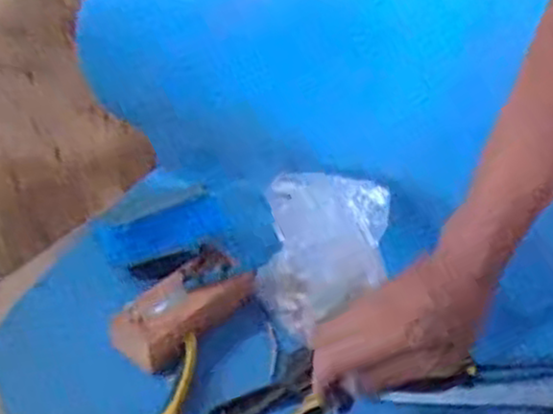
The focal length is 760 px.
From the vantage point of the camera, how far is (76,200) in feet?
3.711

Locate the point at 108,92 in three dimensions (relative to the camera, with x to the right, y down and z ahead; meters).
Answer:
(-0.174, -0.119, 0.787)

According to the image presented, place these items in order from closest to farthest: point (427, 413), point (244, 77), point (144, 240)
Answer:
point (427, 413), point (144, 240), point (244, 77)

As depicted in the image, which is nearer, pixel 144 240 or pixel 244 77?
pixel 144 240

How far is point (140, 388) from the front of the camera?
64.3 cm

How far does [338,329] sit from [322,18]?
1.218 ft

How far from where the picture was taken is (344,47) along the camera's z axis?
83.2cm

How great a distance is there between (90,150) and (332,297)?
522 mm

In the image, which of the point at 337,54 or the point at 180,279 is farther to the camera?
the point at 337,54

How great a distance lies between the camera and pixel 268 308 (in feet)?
2.267

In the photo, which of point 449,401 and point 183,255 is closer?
point 449,401

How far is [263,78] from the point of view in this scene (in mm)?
818

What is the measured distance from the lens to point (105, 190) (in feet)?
3.703

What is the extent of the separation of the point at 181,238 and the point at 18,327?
168 mm

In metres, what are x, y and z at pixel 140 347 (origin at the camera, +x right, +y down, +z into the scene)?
(-0.116, 0.120, 0.652)

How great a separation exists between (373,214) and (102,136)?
0.502 metres

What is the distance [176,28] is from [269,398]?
366 millimetres

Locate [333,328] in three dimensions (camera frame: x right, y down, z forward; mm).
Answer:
(42, 88, 557)

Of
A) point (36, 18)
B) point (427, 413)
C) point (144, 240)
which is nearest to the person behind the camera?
point (427, 413)

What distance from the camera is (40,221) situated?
3.758ft

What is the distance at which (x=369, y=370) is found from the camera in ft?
1.808

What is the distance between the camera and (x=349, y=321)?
549 millimetres

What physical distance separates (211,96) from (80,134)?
0.294 m
